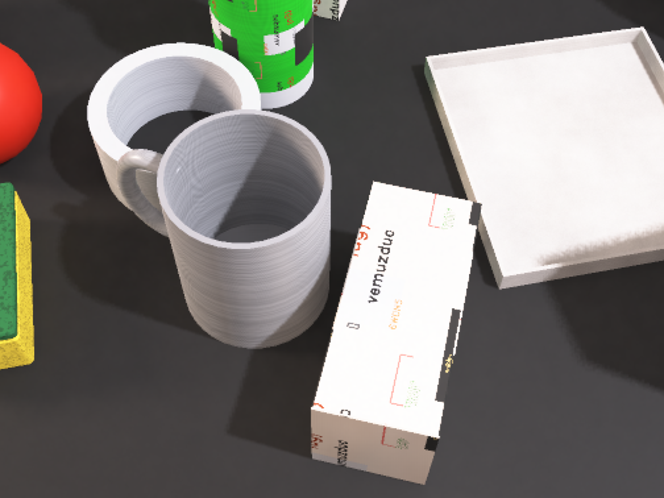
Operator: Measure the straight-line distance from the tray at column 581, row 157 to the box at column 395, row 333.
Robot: roughly 0.208 metres
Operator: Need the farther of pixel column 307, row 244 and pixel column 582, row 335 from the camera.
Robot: pixel column 582, row 335
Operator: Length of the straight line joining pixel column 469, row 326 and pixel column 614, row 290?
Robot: roughly 0.087 metres
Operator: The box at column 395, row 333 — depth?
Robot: roughly 0.410 metres
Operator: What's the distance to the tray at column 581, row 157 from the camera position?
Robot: roughly 0.546 metres
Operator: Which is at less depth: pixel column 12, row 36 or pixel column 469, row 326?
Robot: pixel column 469, row 326
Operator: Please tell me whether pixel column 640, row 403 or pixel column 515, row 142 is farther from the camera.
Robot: pixel column 515, row 142
